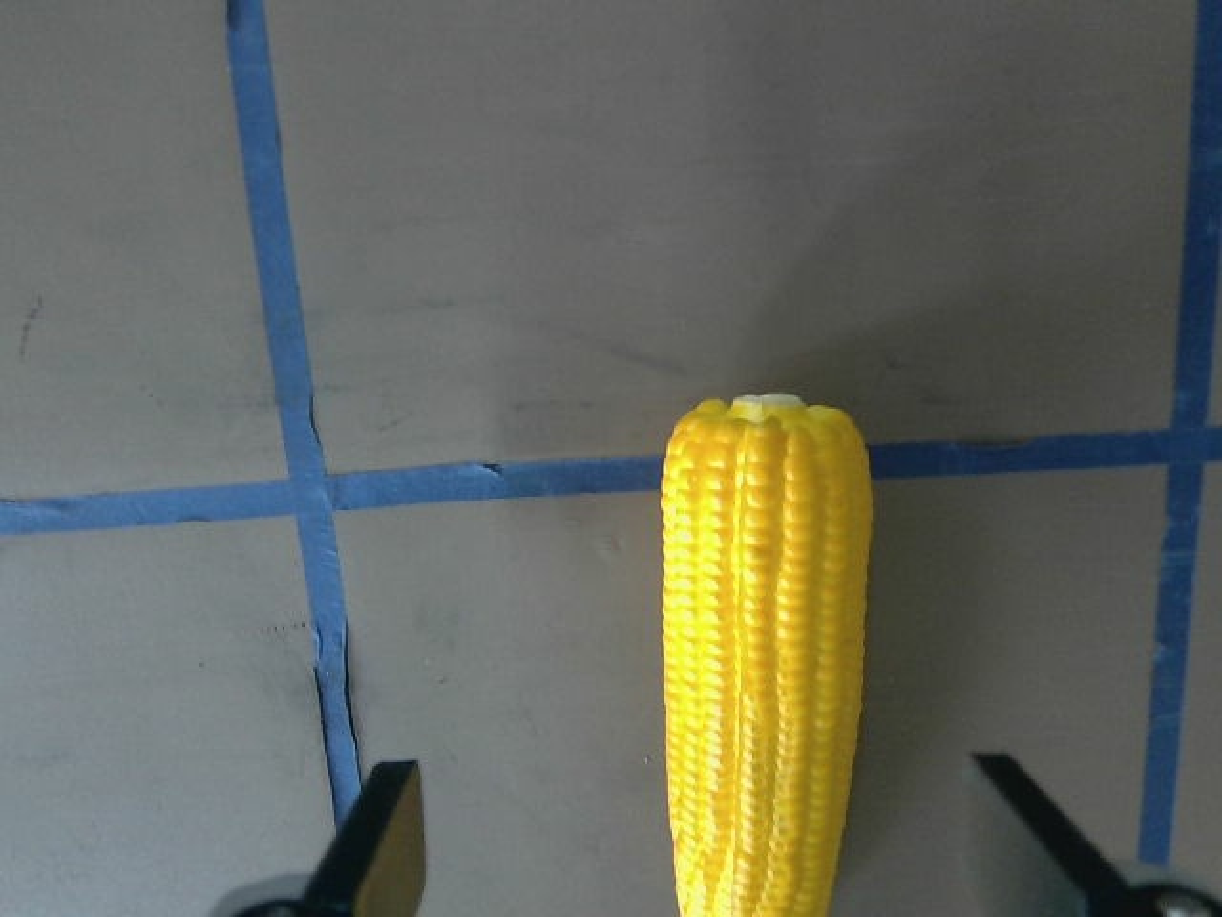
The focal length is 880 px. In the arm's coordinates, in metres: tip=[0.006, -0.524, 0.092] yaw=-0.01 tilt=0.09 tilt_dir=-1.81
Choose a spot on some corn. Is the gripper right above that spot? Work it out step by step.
Corn: pixel (766, 478)
Going straight down, the gripper lands at: (671, 651)
Gap right in the image ≈ 0.021 m
Gap up in the image ≈ 0.046 m
Image right, in the arm's axes = (cos(yaw), sin(yaw)) = (cos(-0.01), sin(-0.01)) = (1.000, -0.010)
Image up, in the arm's axes = (-sin(yaw), cos(yaw)) = (0.010, 1.000)
Move = gap right × image right + gap up × image up = 0.021 × (1.000, -0.010) + 0.046 × (0.010, 1.000) = (0.021, 0.046) m
Goal = tip + move = (0.006, -0.524) + (0.021, 0.046) = (0.027, -0.478) m
Distance to move = √(0.021² + 0.046²) = 0.051 m
Lined up (within 0.02 m)? 0.051 ≥ 0.02, so no
